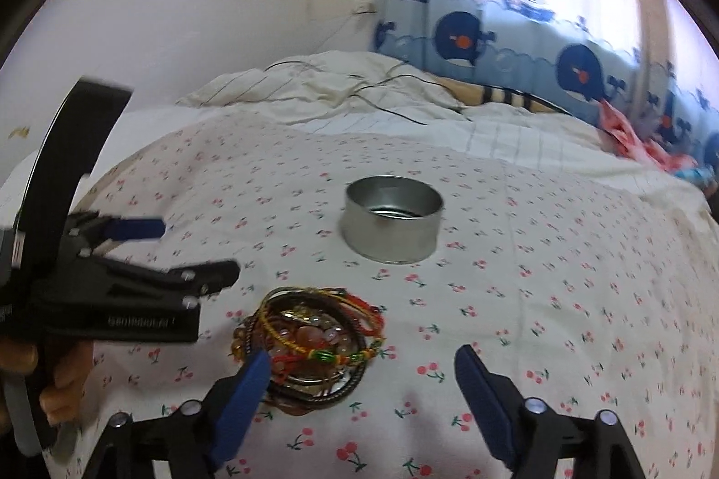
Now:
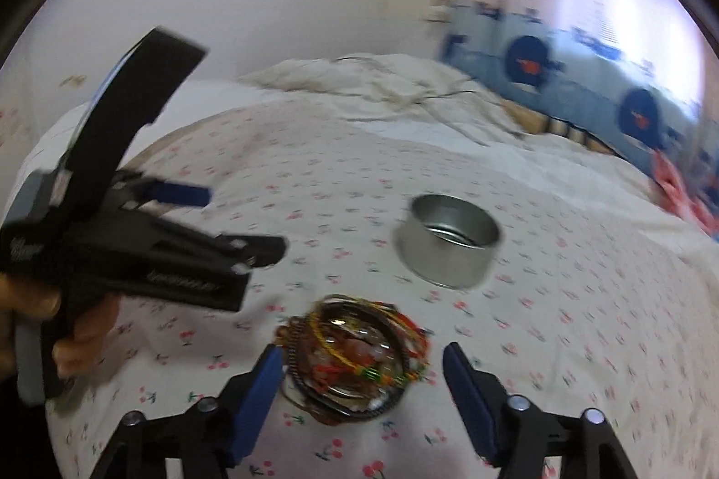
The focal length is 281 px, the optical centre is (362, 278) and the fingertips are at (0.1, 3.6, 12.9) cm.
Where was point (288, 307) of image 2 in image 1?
[243, 310]
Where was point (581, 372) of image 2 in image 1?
[550, 321]
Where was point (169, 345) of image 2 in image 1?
[140, 366]
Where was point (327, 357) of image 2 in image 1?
[282, 348]
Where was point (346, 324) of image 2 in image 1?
[297, 314]
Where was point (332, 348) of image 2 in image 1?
[284, 339]
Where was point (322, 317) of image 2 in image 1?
[271, 311]
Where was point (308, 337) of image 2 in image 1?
[261, 332]
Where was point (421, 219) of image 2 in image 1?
[363, 204]
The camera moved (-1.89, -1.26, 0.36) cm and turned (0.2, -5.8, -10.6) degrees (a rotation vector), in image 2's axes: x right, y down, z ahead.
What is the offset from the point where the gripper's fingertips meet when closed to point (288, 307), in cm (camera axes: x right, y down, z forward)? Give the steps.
Match in image 1: (243, 310)
Lens distortion: too large to triangulate
Depth by eye ≈ 22.3 cm
Right of the camera ≈ -6.0 cm
Down from the camera ≈ 2.4 cm
Offset = (right, down, depth) - fingertips = (-6.0, 2.4, 22.3) - (0.1, 3.6, 12.9) = (-6.1, -1.2, 9.4) cm
Between the fingers? no
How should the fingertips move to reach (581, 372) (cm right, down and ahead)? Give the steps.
Match in image 1: (550, 321)
Lens distortion: too large to triangulate
Depth by eye ≈ 17.0 cm
Right of the camera ≈ 18.2 cm
Down from the camera ≈ 7.8 cm
Offset = (right, down, depth) - fingertips = (18.2, 7.8, 17.0) - (0.1, 3.6, 12.9) = (18.1, 4.2, 4.1) cm
Between the fingers? no
